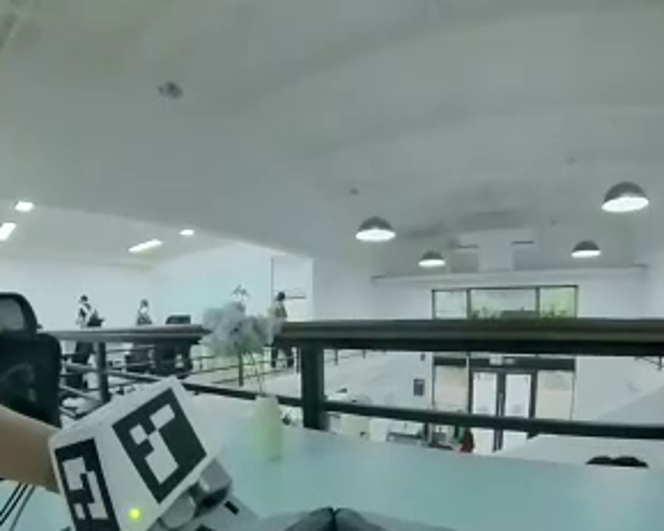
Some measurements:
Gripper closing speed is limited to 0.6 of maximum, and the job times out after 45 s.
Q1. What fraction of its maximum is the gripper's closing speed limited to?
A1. The closing speed is limited to 0.6 of maximum.

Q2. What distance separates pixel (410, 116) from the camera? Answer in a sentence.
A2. It's roughly 4.1 meters from the lens.

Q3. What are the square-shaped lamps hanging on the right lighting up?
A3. The hanging lamps are dome-shaped, not square.

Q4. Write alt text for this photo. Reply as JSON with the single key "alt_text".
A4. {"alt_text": "View across a pale tabletop with a vase of flowers, beside a dark railing overlooking a bright indoor space with hanging lamps"}

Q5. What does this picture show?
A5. It shows a bright white indoor space seen from a pale table by a dark railing, with a vase of flowers and a black-and-white patterned marker cube in the foreground.

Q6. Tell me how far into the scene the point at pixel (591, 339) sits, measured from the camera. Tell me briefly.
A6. Estimated at 0.6 meters.

